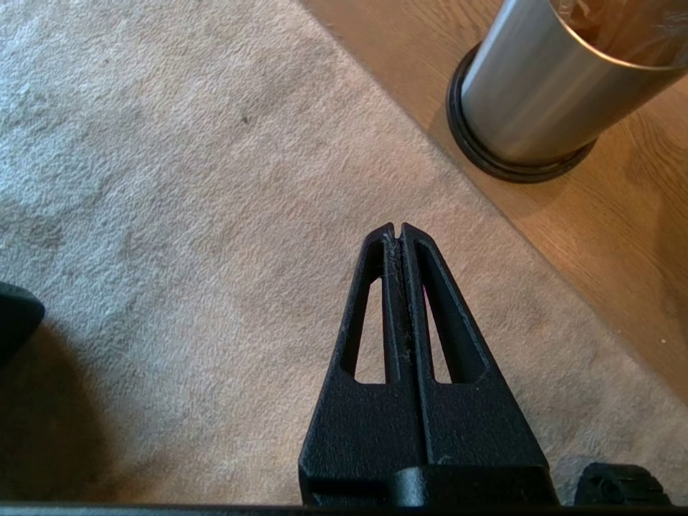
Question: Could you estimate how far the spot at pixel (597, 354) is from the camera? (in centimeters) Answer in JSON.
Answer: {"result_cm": 64.3}

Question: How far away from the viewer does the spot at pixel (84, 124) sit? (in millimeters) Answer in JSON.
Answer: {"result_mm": 701}

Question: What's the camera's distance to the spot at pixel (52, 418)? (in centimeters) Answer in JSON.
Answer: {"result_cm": 64.9}

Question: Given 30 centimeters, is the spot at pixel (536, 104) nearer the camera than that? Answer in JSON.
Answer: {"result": false}

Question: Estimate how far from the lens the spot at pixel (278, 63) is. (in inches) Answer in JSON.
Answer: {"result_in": 27.8}

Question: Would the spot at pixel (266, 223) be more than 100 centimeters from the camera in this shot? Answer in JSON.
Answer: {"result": false}

